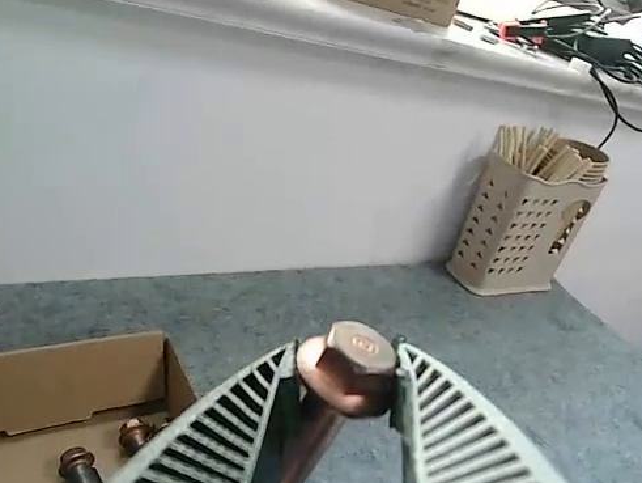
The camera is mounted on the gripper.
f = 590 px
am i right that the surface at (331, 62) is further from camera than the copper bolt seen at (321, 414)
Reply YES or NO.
YES
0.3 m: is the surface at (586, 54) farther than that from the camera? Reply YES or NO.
YES
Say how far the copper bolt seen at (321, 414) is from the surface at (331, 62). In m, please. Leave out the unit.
0.442
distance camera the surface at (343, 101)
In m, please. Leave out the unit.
0.543
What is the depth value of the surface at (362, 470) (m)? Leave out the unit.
0.420
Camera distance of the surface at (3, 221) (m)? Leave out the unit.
0.469
